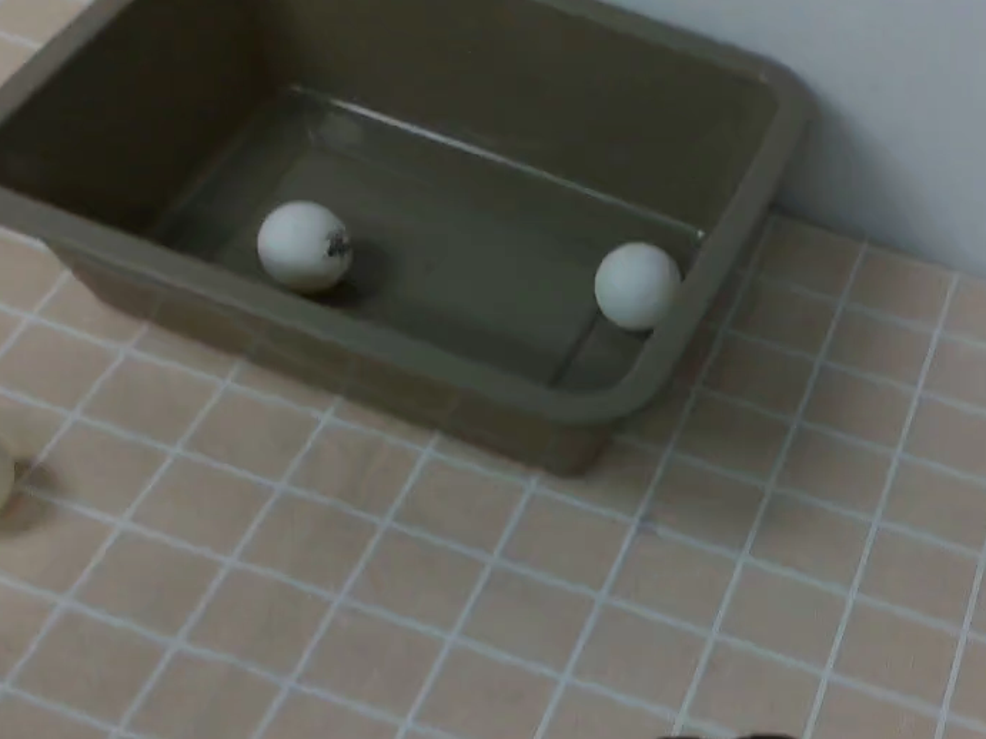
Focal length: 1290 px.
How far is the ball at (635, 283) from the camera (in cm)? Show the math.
True span ~ 3.9 cm
Edges: (615, 325), (654, 247)
Apparent span = sqrt((654 - 615)**2 + (325 - 247)**2) = 87 px
Depth = focal length * true span / apparent span = 1290 * 3.9 / 87 = 57.8 cm
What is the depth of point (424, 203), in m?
0.63
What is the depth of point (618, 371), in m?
0.58
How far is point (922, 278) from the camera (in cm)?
63.3
